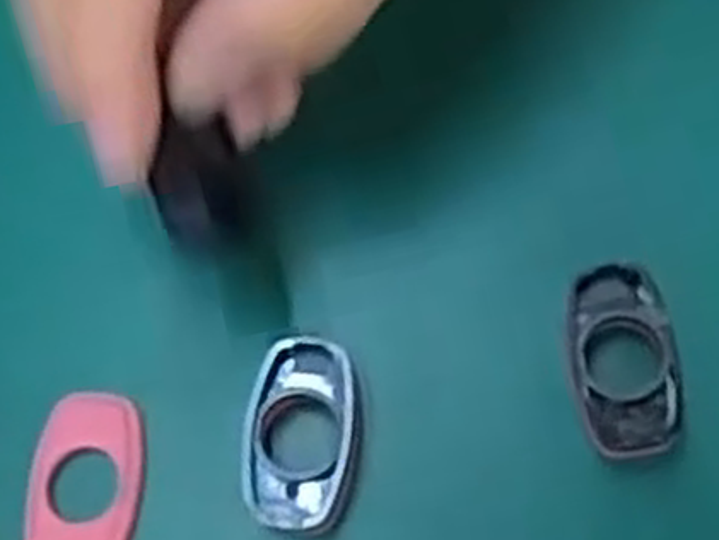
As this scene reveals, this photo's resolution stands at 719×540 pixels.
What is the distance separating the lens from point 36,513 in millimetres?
235

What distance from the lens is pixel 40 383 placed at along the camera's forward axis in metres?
0.252

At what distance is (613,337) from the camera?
233 millimetres

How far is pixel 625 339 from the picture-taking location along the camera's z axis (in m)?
0.232
